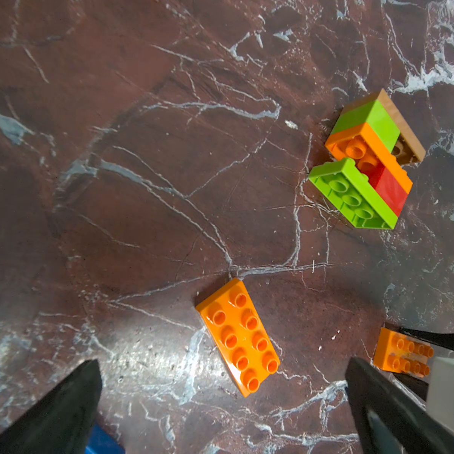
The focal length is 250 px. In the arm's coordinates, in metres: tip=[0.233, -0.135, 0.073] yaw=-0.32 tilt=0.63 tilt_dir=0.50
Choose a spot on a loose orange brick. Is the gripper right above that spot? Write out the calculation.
Loose orange brick: at (237, 338)
Spot straight below the gripper: (175, 315)
Error right in the image ≈ 0.034 m
Error up in the image ≈ -0.013 m
Image right, in the arm's axes = (cos(yaw), sin(yaw)) = (cos(-0.32), sin(-0.32)) = (0.949, -0.315)
Image up, in the arm's axes = (-sin(yaw), cos(yaw)) = (0.315, 0.949)
Move = error right × image right + error up × image up = 0.034 × (0.949, -0.315) + (-0.013) × (0.315, 0.949) = (0.028, -0.023) m
Target = tip + move = (0.233, -0.135) + (0.028, -0.023) = (0.261, -0.158) m
Length of the move = √(0.028² + (-0.023)²) = 0.036 m
Lined up (within 0.02 m)? 0.036 ≥ 0.02, so no
